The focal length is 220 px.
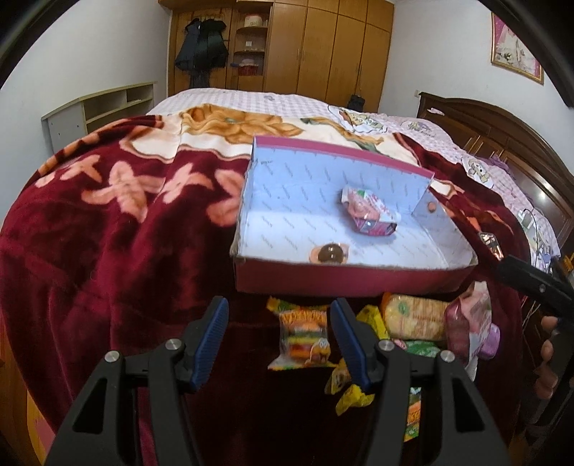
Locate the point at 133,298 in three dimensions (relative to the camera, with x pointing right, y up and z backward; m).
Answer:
(-0.120, -0.045, -0.151)

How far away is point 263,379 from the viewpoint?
0.419 ft

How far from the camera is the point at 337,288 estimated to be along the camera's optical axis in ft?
0.598

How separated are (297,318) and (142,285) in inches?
5.26

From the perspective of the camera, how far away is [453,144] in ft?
3.460

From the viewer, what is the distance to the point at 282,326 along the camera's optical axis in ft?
0.448

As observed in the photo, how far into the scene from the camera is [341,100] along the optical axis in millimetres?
2364

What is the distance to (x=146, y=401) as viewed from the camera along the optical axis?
0.089 meters

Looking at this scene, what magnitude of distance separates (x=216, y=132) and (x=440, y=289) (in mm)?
518

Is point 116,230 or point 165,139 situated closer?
point 116,230

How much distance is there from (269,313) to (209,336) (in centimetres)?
8.7

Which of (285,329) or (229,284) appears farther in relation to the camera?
(229,284)

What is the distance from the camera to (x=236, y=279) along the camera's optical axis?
17.5 centimetres

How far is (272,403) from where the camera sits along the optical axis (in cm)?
11.8

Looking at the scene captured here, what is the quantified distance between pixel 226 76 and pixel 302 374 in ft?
11.372

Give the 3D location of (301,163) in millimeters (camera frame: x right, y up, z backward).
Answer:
(31, 106, -271)

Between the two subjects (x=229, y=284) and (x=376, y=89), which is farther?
(x=376, y=89)

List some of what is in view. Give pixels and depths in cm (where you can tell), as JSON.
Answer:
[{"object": "rice cracker pack", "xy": [416, 315], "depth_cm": 16.0}, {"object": "low shelf", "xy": [96, 111]}, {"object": "wardrobe", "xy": [323, 46]}, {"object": "pink spouted pouch", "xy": [371, 212], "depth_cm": 24.9}, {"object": "small chocolate-topped snack", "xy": [329, 253], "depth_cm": 22.1}, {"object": "burger gummy pack", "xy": [305, 341], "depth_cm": 13.6}]
